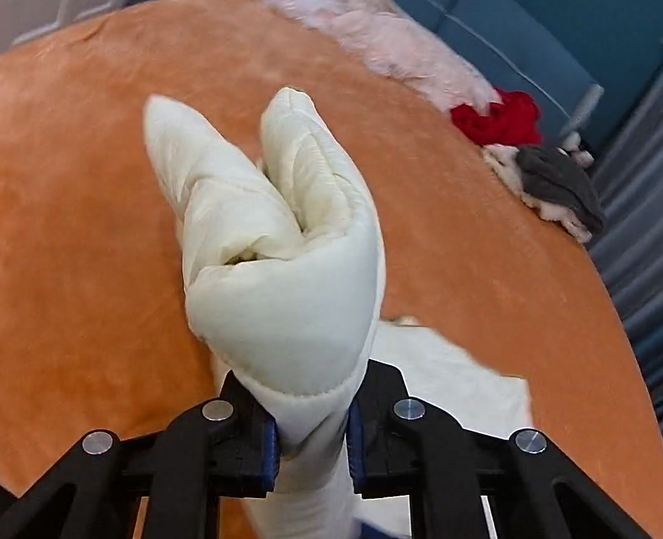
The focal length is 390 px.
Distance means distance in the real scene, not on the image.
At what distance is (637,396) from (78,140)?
139.6 cm

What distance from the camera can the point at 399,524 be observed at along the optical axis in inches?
9.99

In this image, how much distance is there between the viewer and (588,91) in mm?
1706

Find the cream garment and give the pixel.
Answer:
(277, 267)

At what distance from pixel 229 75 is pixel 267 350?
2.442ft

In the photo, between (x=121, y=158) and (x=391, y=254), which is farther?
(x=391, y=254)

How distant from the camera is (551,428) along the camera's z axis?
0.539m

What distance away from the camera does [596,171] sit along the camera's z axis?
80.28 inches

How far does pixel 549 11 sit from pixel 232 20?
1670mm

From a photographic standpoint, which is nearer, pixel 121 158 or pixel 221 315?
pixel 221 315

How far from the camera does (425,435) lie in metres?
0.074

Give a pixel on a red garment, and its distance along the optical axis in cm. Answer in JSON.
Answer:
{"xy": [497, 117], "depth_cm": 142.4}

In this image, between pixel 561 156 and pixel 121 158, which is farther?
pixel 561 156

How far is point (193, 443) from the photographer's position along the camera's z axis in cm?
7.0

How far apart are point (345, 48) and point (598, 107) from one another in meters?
1.662

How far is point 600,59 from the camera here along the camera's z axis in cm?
162.6

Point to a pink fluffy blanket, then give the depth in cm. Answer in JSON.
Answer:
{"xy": [366, 12], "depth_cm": 126.3}

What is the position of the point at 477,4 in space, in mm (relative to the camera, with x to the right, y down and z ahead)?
(727, -1262, 1503)

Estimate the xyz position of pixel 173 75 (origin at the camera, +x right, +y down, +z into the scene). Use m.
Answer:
(-0.269, -0.326, 0.576)

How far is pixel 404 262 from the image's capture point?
0.602 m
